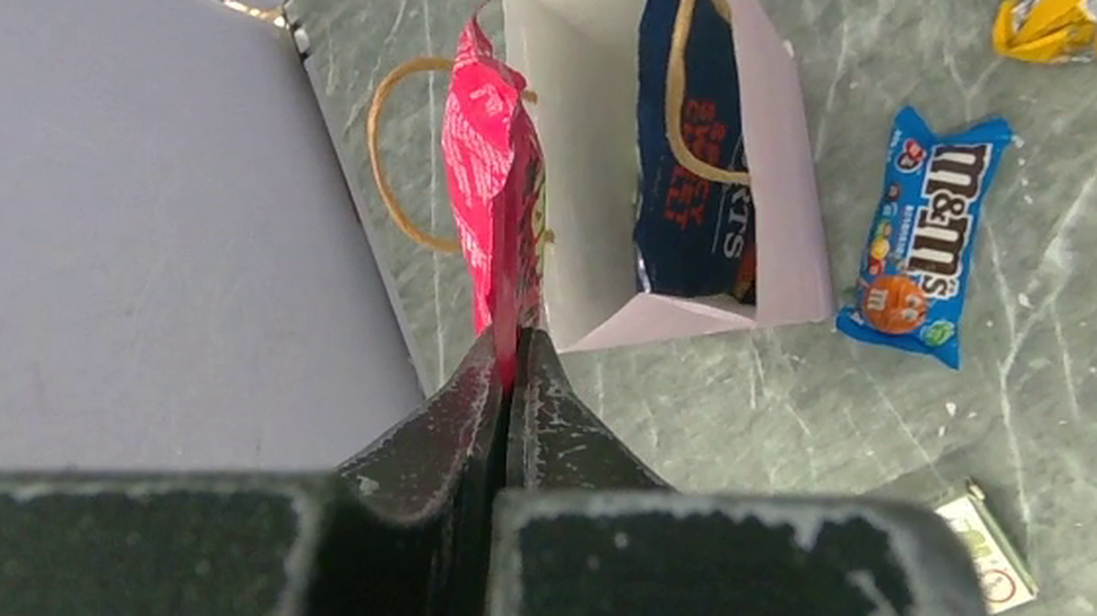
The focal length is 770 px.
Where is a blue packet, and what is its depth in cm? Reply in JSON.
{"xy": [939, 175], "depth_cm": 38.8}
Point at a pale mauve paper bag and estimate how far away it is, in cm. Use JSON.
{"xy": [574, 8], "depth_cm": 33.1}
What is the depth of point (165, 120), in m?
0.519
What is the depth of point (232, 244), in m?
0.515
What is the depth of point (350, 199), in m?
0.647
